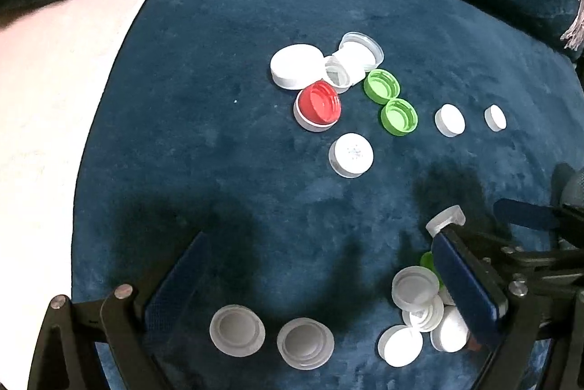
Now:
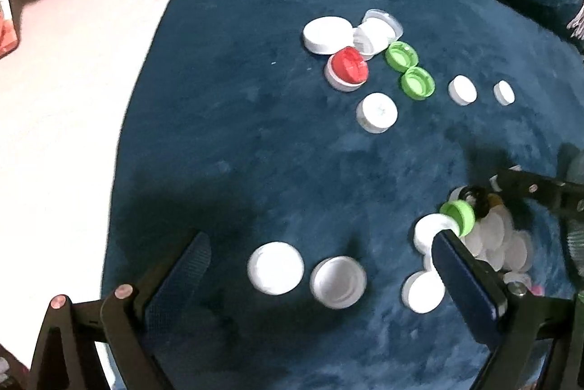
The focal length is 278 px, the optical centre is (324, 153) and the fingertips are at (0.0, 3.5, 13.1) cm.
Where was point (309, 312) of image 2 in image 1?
[277, 369]
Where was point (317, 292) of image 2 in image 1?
[283, 354]
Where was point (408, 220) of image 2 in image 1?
[385, 273]
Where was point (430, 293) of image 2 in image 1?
[407, 347]
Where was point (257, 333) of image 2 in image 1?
[224, 387]
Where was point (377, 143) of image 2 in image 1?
[351, 189]
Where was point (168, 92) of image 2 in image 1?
[123, 137]
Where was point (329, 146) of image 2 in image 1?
[295, 196]
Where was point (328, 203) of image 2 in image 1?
[294, 260]
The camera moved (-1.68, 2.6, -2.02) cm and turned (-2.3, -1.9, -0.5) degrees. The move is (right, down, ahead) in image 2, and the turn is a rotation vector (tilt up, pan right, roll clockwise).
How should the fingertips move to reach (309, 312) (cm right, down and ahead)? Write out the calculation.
In image 1: (277, 369)
Lens distortion: too large to triangulate
Estimated depth ~ 15.9 cm
Right of the camera ~ -0.9 cm
Down from the camera ~ 10.3 cm
From the fingertips = (right, down, depth) - fingertips = (-0.9, 10.3, 15.9) - (0.0, 3.5, 13.1) = (-0.9, 6.8, 2.8) cm
Between the fingers? no
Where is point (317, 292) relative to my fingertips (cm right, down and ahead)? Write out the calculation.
In image 1: (283, 354)
Lens distortion: too large to triangulate
Estimated depth ~ 15.7 cm
Right of the camera ~ -0.4 cm
Down from the camera ~ 8.6 cm
From the fingertips = (right, down, depth) - fingertips = (-0.4, 8.6, 15.7) - (0.0, 3.5, 13.1) = (-0.4, 5.1, 2.6) cm
Between the fingers? no
